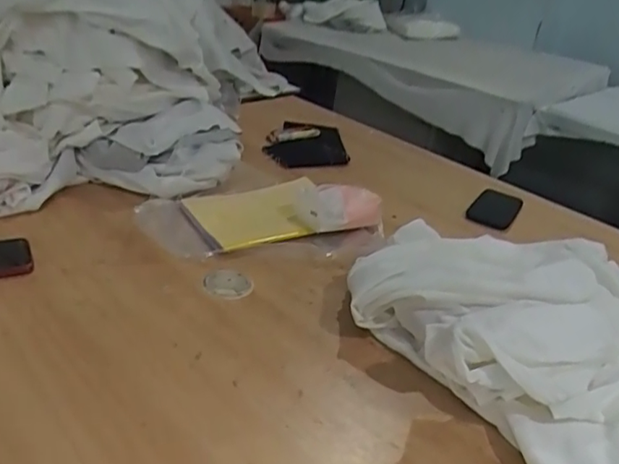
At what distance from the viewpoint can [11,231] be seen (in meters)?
0.778

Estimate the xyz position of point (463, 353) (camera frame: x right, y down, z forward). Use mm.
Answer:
(141, 111, 504)

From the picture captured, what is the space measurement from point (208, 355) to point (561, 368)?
368 mm

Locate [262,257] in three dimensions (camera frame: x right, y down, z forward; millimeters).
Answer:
(-67, 37, 785)

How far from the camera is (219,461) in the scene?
49.4cm

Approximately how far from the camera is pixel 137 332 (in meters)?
0.622

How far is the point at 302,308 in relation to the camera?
70.4cm

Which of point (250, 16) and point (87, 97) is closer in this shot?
point (87, 97)

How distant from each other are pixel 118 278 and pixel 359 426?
0.369 metres

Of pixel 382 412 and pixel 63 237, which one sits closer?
pixel 382 412

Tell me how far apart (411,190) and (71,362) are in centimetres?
77.7

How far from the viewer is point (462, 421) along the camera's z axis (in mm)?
564

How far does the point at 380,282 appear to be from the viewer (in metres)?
0.629

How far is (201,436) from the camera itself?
1.689 ft

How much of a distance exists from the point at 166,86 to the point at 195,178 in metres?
0.189

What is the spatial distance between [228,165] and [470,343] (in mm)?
575

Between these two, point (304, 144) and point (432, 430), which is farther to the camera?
point (304, 144)

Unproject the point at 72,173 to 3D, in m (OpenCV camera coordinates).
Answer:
(-0.400, -0.098, 0.927)

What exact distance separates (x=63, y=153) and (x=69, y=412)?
53.8cm

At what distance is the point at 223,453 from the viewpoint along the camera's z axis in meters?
0.501

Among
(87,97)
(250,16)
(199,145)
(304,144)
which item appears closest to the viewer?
(87,97)

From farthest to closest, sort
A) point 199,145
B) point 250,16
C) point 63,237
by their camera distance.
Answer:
point 250,16 > point 199,145 > point 63,237

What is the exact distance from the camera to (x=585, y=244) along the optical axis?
833 millimetres
